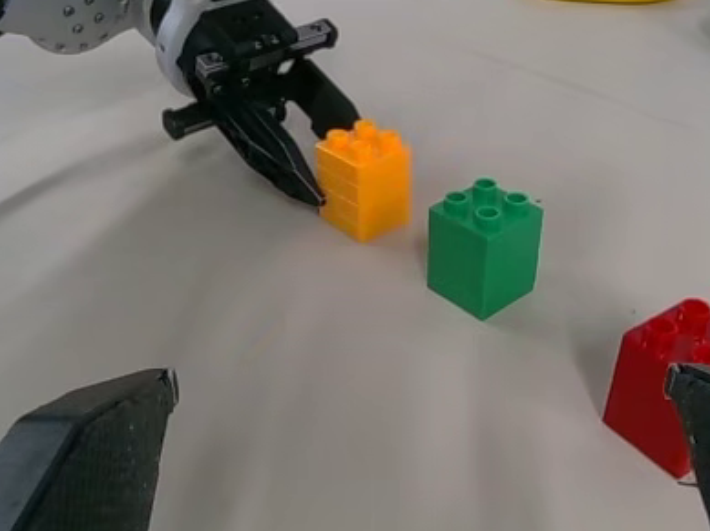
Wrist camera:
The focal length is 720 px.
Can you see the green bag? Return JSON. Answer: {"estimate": false}
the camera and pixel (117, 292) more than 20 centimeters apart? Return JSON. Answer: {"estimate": true}
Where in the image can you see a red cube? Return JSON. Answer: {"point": [648, 398]}
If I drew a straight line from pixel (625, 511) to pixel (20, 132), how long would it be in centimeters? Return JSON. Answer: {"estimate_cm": 41.7}
